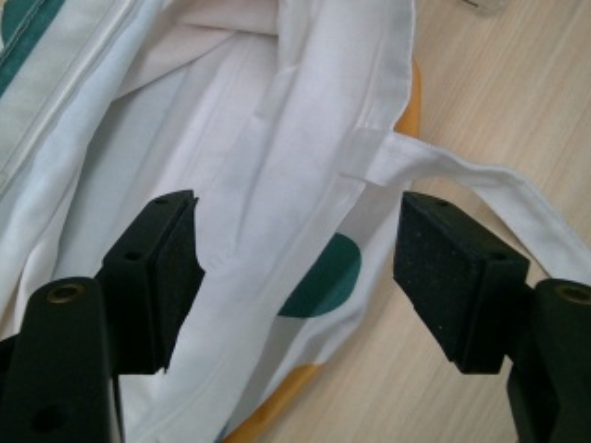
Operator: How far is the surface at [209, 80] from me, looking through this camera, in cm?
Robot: 25.8 cm.
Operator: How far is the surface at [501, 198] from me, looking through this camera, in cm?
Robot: 22.4 cm.
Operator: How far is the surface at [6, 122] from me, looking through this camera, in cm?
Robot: 17.8 cm.
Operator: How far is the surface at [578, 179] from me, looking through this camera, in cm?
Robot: 24.4 cm.
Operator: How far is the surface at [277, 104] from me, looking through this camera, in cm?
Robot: 23.6 cm.
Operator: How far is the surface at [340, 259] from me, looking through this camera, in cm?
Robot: 20.8 cm.
